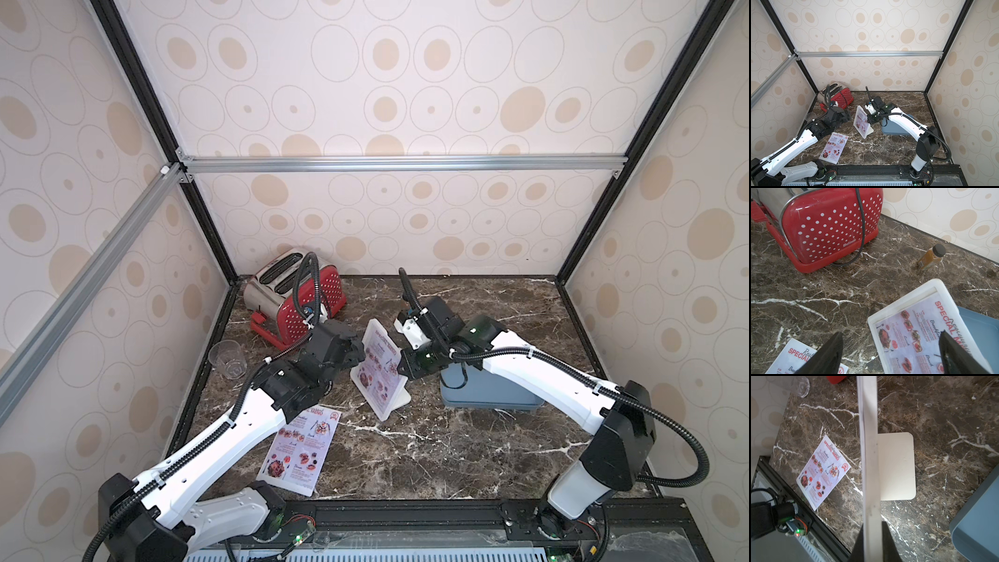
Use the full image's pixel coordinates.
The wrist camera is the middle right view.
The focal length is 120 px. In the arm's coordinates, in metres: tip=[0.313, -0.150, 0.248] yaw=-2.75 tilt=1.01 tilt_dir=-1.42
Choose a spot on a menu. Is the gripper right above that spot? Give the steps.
Menu: at (916, 336)
Where the gripper would land: (857, 339)
Error right in the picture ≈ 0.084 m
Error up in the picture ≈ 0.004 m
Picture right, in the arm's axes = (cos(yaw), sin(yaw)) = (cos(-2.75), sin(-2.75)) = (-0.924, -0.382)
Picture up, in the arm's axes = (-sin(yaw), cos(yaw)) = (0.382, -0.924)
Move = error right * picture right + error up * picture up = 0.084 * (-0.924, -0.382) + 0.004 * (0.382, -0.924) = (-0.076, -0.036) m
Target = tip + move = (0.313, -0.150) + (-0.076, -0.036) = (0.237, -0.186) m
Distance to move = sqrt((-0.076)^2 + (-0.036)^2) = 0.084 m
Lined up (within 0.02 m)? 0.084 >= 0.02, so no
